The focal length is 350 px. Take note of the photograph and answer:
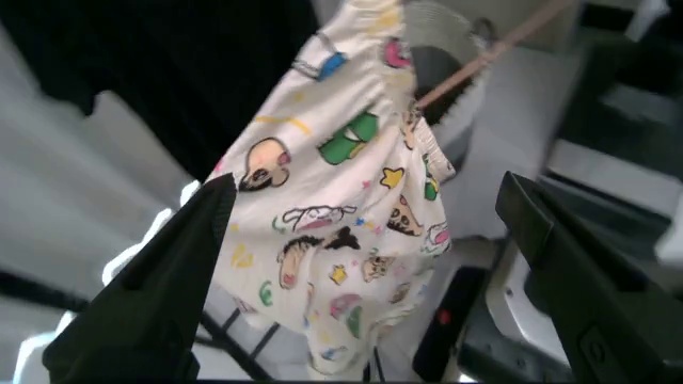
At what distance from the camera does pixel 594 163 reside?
0.41 metres

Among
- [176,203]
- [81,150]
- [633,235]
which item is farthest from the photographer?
[176,203]

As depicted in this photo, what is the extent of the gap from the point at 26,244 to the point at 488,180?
4.927 feet

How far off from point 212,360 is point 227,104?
866mm

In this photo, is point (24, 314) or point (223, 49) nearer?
point (223, 49)

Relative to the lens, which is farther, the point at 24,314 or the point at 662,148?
the point at 24,314

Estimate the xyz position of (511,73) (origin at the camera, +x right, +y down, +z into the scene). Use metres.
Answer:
(0.636, -0.457, 1.297)

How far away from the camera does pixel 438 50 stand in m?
1.21

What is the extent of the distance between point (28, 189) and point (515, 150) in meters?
1.55

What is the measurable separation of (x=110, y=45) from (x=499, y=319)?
664mm

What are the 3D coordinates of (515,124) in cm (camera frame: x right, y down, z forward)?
(62.0, -25.1, 123.6)

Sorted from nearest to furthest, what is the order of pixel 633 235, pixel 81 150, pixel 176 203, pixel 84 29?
pixel 633 235 < pixel 84 29 < pixel 81 150 < pixel 176 203

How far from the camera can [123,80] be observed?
1.925 feet

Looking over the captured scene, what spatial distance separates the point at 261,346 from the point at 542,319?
3.057ft

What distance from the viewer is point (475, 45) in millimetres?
936

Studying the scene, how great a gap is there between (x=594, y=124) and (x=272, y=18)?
1.510ft

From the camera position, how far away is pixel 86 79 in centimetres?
58.5

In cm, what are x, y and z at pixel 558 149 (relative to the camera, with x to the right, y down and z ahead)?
(26.7, -5.5, 42.6)

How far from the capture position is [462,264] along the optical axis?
0.85m

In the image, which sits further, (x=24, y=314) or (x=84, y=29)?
(x=24, y=314)

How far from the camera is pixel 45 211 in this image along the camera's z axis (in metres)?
1.07

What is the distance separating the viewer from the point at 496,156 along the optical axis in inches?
48.75

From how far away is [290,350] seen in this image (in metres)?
1.08
